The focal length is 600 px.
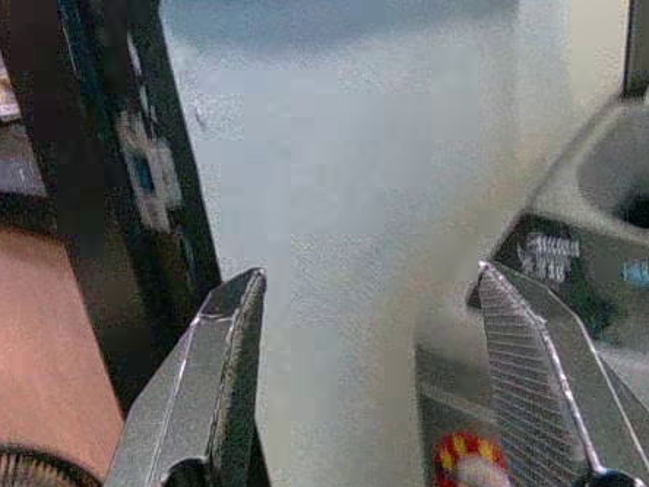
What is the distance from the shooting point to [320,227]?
1.738ft

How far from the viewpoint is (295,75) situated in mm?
469

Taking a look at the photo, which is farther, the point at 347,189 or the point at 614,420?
the point at 347,189

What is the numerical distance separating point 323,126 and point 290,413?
0.835 ft

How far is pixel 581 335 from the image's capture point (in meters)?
0.087

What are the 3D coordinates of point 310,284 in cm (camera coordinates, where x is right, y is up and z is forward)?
(-1.2, -3.5, 53.0)

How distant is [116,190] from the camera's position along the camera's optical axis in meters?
0.401

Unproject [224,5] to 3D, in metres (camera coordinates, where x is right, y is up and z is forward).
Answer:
(-0.068, 0.163, 0.393)

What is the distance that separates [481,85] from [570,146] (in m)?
0.220

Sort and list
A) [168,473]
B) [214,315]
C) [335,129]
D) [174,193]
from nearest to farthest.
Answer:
[168,473], [214,315], [174,193], [335,129]

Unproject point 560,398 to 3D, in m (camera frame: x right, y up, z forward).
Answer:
(0.030, -0.020, 0.078)

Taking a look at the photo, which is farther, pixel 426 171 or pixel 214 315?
pixel 426 171

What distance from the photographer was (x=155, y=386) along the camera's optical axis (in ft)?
0.265

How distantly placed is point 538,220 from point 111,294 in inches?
13.09

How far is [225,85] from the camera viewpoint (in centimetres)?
40.7

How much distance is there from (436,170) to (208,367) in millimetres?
635

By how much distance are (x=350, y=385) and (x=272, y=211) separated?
0.227m

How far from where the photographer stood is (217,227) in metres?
0.421

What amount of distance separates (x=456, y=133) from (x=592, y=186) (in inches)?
8.83

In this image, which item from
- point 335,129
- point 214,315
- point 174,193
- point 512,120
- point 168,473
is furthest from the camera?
point 512,120

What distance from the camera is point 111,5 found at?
1.069ft

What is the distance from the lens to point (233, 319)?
0.296ft

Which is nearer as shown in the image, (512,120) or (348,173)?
(348,173)
